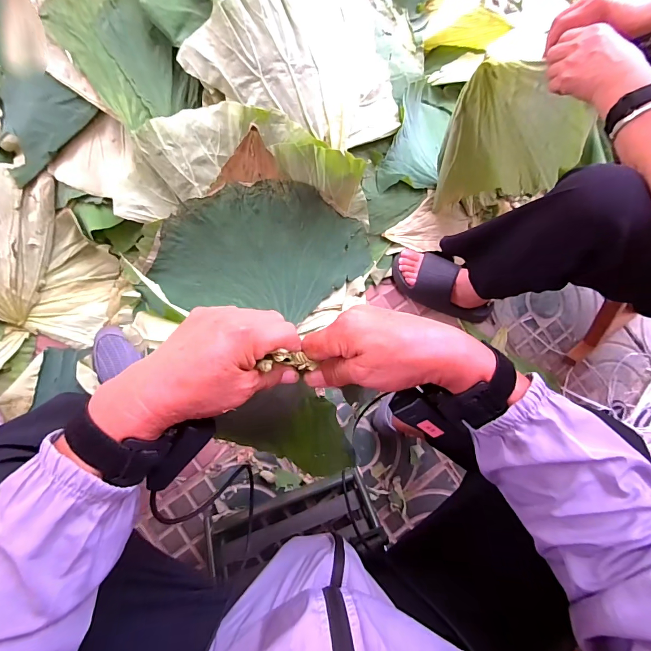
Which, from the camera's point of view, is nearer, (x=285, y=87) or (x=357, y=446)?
(x=285, y=87)

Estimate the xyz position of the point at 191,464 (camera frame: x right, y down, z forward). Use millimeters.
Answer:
(-290, 302, 773)

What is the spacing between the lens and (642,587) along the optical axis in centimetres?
24.1

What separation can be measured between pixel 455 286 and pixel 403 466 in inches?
16.93

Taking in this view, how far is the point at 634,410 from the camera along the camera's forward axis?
878mm

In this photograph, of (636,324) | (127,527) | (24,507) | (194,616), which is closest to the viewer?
(24,507)

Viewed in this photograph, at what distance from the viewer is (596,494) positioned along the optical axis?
26.7 cm

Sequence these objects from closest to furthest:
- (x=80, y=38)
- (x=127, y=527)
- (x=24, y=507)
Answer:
1. (x=24, y=507)
2. (x=127, y=527)
3. (x=80, y=38)

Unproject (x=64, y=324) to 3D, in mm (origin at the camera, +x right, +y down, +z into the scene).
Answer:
(-561, -3, 766)

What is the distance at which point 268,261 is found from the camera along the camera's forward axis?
2.576 ft

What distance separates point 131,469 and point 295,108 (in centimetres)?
64.4

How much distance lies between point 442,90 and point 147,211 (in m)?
0.776

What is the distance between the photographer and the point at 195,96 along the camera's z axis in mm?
659

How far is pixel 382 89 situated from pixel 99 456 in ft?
2.605

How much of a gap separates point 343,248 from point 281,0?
0.447 m

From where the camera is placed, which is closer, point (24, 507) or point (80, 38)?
point (24, 507)

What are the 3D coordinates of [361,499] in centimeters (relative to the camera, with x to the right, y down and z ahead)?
(7.4, 35.7, 73.2)

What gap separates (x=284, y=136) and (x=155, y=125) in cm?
23.0

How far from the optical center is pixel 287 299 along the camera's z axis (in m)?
0.813

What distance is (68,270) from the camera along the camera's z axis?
0.765 m

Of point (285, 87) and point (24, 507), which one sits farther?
point (285, 87)

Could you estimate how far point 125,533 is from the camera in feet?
0.927

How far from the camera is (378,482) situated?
0.809m
